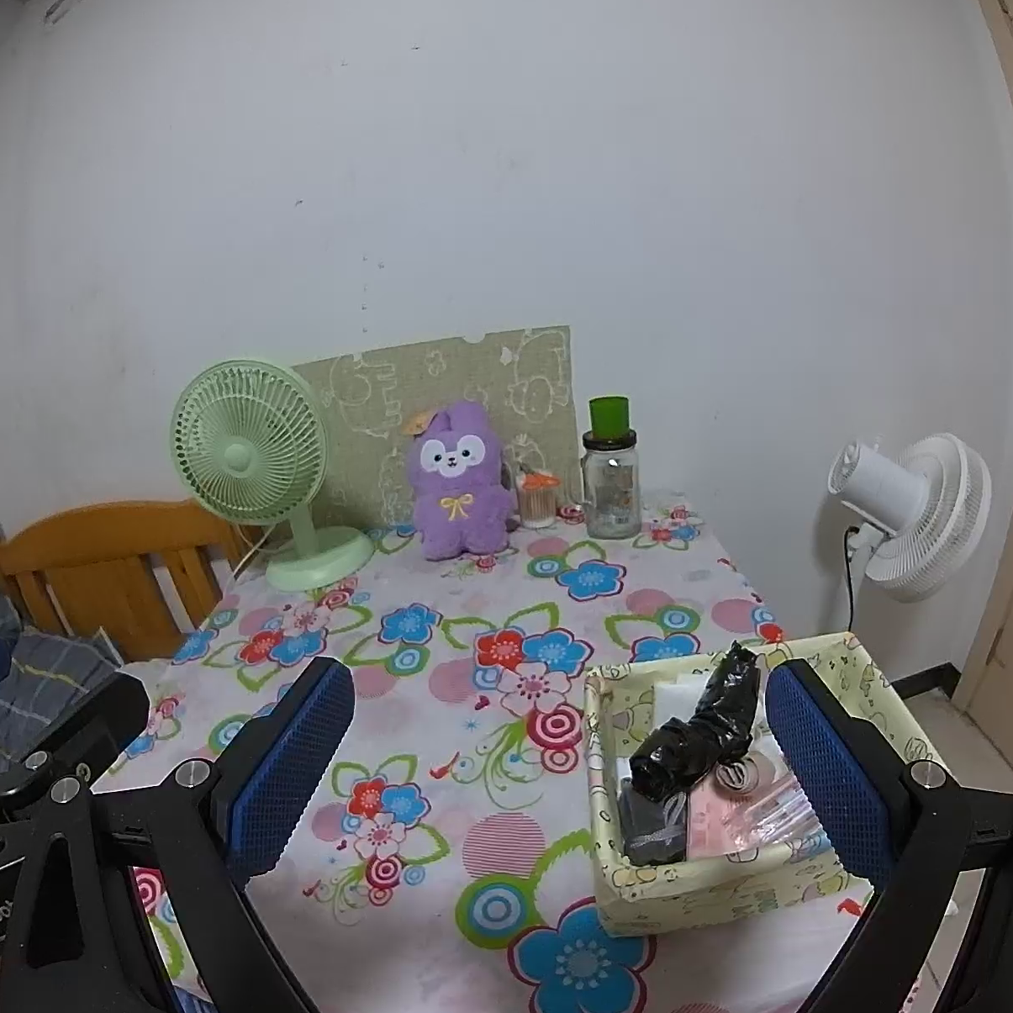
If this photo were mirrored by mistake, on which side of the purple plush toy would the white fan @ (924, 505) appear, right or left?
left
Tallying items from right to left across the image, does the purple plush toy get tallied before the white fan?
no
